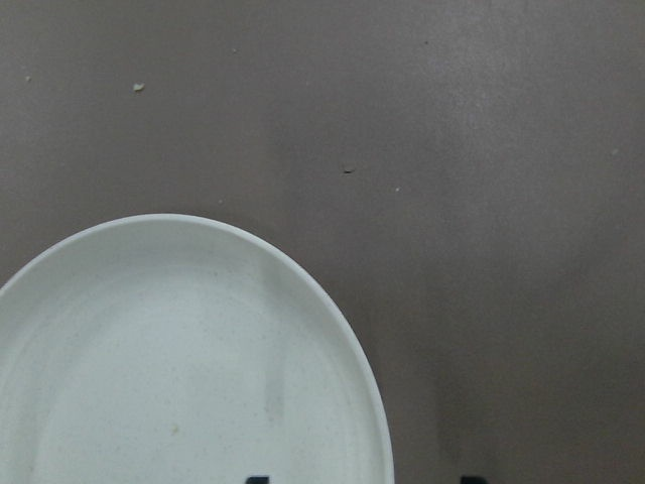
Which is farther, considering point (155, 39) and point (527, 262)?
point (155, 39)

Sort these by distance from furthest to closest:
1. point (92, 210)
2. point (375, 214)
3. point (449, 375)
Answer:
point (92, 210) → point (375, 214) → point (449, 375)

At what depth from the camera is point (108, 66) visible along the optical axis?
0.26 m

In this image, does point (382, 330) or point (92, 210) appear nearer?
point (382, 330)

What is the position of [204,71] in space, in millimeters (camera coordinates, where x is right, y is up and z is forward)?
(-63, 89, 244)

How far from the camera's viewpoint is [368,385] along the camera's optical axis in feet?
0.57

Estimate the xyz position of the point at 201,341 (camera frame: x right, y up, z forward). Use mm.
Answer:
(-54, -44, 205)

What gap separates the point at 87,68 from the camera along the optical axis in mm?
263

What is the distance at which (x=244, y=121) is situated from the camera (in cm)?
23.1

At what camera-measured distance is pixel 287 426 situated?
0.19 metres

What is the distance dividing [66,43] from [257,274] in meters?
0.19

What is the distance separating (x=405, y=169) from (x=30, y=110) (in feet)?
0.71

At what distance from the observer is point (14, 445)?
0.20m

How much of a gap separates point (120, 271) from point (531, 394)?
17.8 cm

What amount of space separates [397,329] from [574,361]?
0.07 m

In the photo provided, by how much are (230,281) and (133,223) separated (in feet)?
0.16

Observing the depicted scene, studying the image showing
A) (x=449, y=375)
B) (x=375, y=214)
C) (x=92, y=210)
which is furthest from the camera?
(x=92, y=210)

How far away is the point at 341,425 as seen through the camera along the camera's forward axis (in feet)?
0.60

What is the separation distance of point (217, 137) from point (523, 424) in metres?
0.18

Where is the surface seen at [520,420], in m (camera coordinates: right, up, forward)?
(0.073, -0.067, 0.173)

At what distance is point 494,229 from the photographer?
0.627ft

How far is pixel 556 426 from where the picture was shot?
170 millimetres

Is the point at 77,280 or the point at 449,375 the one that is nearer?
the point at 449,375
